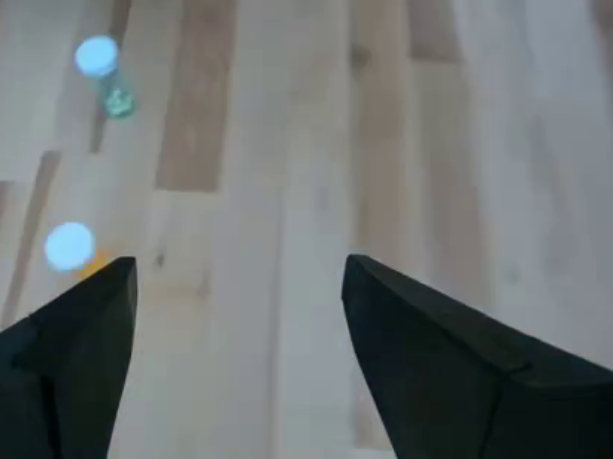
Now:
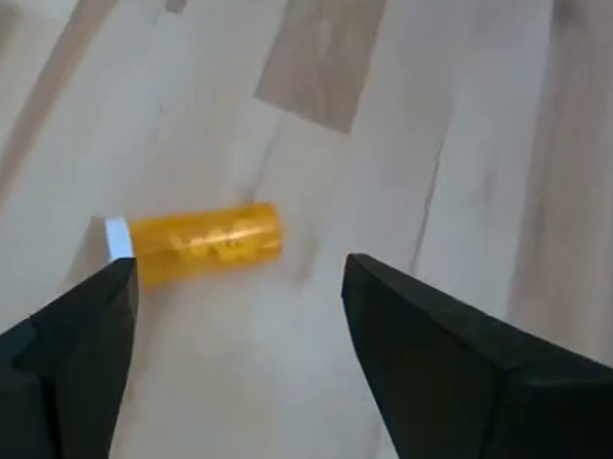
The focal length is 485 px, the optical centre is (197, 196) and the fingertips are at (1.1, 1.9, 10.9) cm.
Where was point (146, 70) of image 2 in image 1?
[85, 194]
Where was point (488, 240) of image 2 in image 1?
[326, 240]
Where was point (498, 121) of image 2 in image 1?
[320, 151]
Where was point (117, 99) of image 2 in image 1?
[71, 217]
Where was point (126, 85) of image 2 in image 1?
[75, 207]
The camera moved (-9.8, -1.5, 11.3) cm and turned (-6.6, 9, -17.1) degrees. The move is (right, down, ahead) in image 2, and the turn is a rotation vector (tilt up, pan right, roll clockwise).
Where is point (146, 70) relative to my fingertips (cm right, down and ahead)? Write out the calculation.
Match in image 1: (85, 194)
Lens distortion: small
With the camera's turn undone = (85, 194) rotated by (6.6, -9, 17.1) degrees = (15, 90)
Disparity in x = 15 − 146 = -131 px
Pixels from centre = 15 − 197 = -182 px
Depth = (focal length × move right − pixels from centre × move ahead) / disparity = (485 × (-9.8) − (-182) × 11.3) / (-131) = (-4753 − (-2056.6)) / (-131) = -2696.4 / (-131) = 20.6 cm
Right of the camera = (x − centre x) × depth / focal length = (146 − 197) × 20.6 / 485 = -2.2 cm
Down from the camera = (y − centre y) × depth / focal length = (70 − 196) × 20.6 / 485 = -5.4 cm
From the fingertips = (right, down, depth) − fingertips = (-2.2, -5.4, 20.6) − (1.1, 1.9, 10.9) = (-3.3, -7.3, 9.7) cm
Would the fingertips close on that exact spot? no
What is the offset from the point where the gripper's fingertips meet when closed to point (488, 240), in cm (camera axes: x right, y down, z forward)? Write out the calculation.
Match in image 1: (326, 240)
Lens distortion: small
With the camera's turn undone = (326, 240) rotated by (6.6, -9, 17.1) degrees = (238, 208)
Disparity in x = 238 − 488 = -250 px
Pixels from centre = 238 − 197 = 41 px
Depth = (focal length × move right − pixels from centre × move ahead) / disparity = (485 × (-9.8) − 41 × 11.3) / (-250) = (-4753 − 463.3) / (-250) = -5216.3 / (-250) = 20.9 cm
Right of the camera = (x − centre x) × depth / focal length = (488 − 197) × 20.9 / 485 = 12.5 cm
Down from the camera = (y − centre y) × depth / focal length = (240 − 196) × 20.9 / 485 = 1.9 cm
From the fingertips = (right, down, depth) − fingertips = (12.5, 1.9, 20.9) − (1.1, 1.9, 10.9) = (11.4, 0.0, 10.0) cm
Would the fingertips close on that exact spot? no
